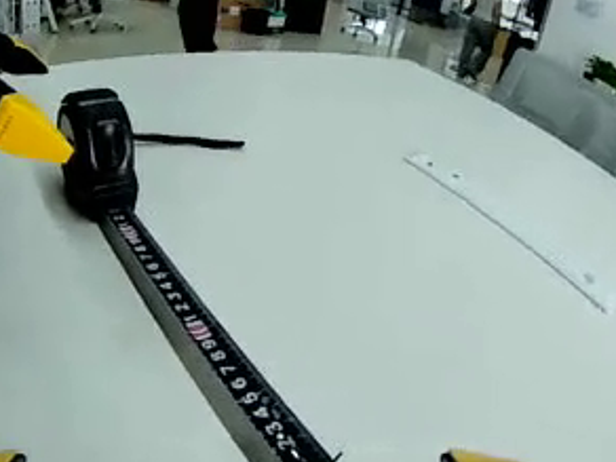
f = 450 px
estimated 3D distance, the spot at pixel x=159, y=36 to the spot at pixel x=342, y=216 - 410.8 cm
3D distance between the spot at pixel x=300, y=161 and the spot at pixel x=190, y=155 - 11.2 cm
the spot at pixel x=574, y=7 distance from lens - 391.5 cm
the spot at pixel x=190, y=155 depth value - 41.6 cm
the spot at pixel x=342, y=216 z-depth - 38.9 cm
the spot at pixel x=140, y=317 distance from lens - 24.4 cm
